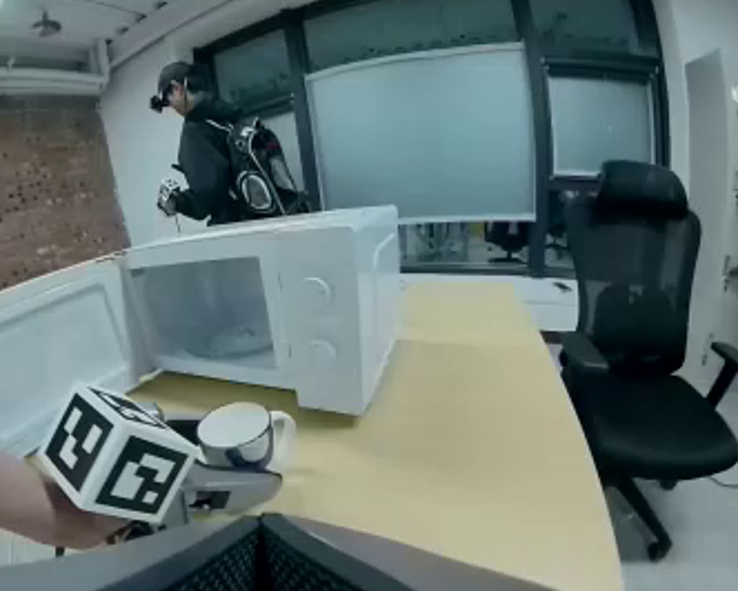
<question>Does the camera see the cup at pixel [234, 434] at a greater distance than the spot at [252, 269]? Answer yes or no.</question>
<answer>no</answer>
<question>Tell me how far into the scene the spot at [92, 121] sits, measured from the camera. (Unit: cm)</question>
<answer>The spot at [92, 121] sits about 240.6 cm away.</answer>
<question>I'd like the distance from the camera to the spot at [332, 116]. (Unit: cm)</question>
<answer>It's roughly 237.2 cm from the lens.</answer>
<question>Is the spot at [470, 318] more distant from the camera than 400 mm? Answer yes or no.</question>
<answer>yes</answer>
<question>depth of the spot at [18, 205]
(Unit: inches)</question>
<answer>Looks like 71.5 in.</answer>
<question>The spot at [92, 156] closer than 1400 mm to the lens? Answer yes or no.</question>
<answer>no</answer>
